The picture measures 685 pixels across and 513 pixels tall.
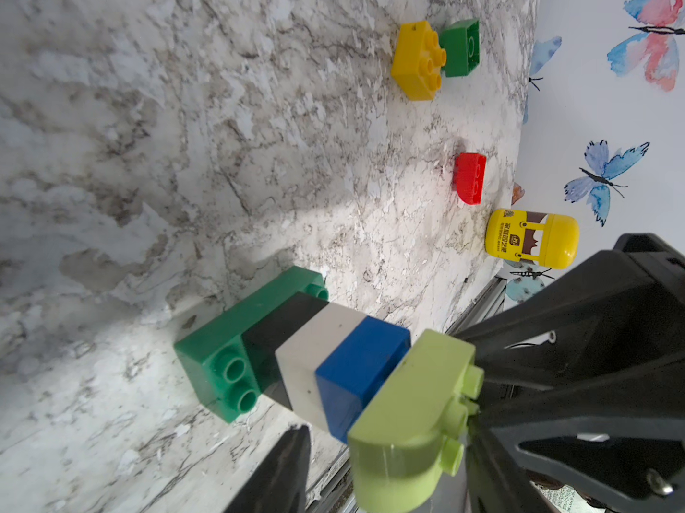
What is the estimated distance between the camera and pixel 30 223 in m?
0.097

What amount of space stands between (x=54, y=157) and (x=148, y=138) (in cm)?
2.4

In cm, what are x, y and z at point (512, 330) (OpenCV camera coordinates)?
(6.2, 2.5, 10.9)

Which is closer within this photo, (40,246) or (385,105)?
(40,246)

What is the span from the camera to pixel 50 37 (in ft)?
0.308

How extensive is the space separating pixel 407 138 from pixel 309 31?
0.108 m

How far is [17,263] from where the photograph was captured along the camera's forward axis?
9.7 cm

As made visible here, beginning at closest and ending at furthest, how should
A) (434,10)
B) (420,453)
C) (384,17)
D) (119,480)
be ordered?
(420,453) → (119,480) → (384,17) → (434,10)

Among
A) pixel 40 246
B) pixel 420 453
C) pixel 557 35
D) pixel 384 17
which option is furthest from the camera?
pixel 557 35

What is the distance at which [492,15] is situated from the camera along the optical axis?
13.31 inches

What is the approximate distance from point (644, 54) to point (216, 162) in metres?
0.679

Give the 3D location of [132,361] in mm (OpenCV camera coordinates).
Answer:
(-71, 34, 122)

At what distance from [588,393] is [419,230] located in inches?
8.15

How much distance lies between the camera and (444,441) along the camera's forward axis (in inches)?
3.27

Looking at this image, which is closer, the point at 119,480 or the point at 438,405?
the point at 438,405

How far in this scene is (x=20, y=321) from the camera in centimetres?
9.9

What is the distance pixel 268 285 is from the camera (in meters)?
0.159

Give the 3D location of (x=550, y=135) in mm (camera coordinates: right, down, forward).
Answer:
(397, -216, 569)

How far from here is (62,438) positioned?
0.363 feet

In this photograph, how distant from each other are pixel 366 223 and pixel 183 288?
12.1 centimetres

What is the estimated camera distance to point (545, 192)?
595 mm

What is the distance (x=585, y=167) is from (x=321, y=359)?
65.4 centimetres

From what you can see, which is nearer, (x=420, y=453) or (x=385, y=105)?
(x=420, y=453)
